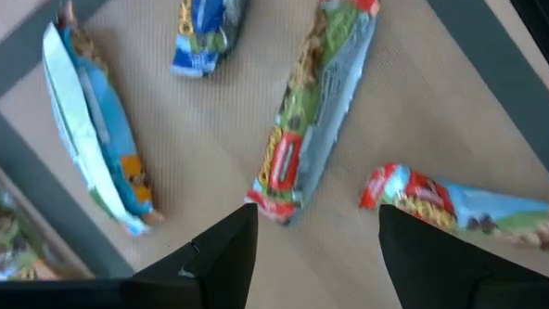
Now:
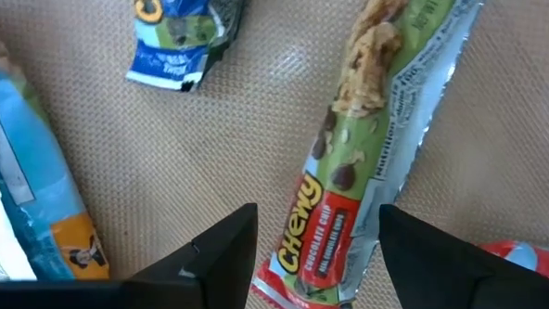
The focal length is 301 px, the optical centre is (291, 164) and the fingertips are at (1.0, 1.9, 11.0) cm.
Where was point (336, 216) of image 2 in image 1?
[289, 146]
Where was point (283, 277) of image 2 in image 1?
[260, 191]
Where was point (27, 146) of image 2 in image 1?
[109, 110]
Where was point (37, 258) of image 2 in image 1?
[113, 176]
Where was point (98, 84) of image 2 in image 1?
[152, 74]
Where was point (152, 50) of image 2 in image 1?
[185, 53]
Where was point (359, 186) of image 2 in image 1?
[302, 128]
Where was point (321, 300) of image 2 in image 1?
[281, 199]
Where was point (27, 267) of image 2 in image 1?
[109, 181]
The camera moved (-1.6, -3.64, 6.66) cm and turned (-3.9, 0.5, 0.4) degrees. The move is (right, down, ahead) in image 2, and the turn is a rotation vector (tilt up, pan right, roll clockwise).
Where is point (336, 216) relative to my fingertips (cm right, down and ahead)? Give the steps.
In image 1: (289, 146)
Lens distortion: small
Without the rotation = (289, 146) rotated by (3.9, -0.5, -0.4) degrees = (286, 125)
Parallax in y = 125 - 216 = -91 px
Pixels from centre = 125 - 164 = -39 px
Depth = (focal length * move down - pixels from centre * move ahead) / parallax = (301 * (-3.64) - (-39) * 6.66) / (-91) = (-1095.64 - (-259.74)) / (-91) = -835.9 / (-91) = 9.2 cm
Right of the camera = (x - centre x) * depth / focal length = (336 - 291) * 9.2 / 301 = 1.4 cm
Down from the camera = (y - centre y) * depth / focal length = (216 - 164) * 9.2 / 301 = 1.6 cm
From the fingertips = (right, down, depth) - fingertips = (1.4, 1.6, 9.2) - (1.0, 1.9, 11.0) = (0.4, -0.3, -1.8) cm
Would the fingertips close on that exact spot? yes
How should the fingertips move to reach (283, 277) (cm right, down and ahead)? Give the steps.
In image 1: (260, 191)
Lens distortion: small
Without the rotation = (260, 191) rotated by (3.9, -0.5, -0.4) degrees = (258, 171)
Parallax in y = 171 - 277 = -106 px
Pixels from centre = 171 - 164 = 7 px
Depth = (focal length * move down - pixels from centre * move ahead) / parallax = (301 * (-3.64) - 7 * 6.66) / (-106) = (-1095.64 - 46.62) / (-106) = -1142.26 / (-106) = 10.8 cm
Right of the camera = (x - centre x) * depth / focal length = (283 - 291) * 10.8 / 301 = -0.3 cm
Down from the camera = (y - centre y) * depth / focal length = (277 - 164) * 10.8 / 301 = 4.1 cm
From the fingertips = (right, down, depth) - fingertips = (-0.3, 4.1, 10.8) - (1.0, 1.9, 11.0) = (-1.3, 2.2, -0.2) cm
Would the fingertips close on that exact spot? no
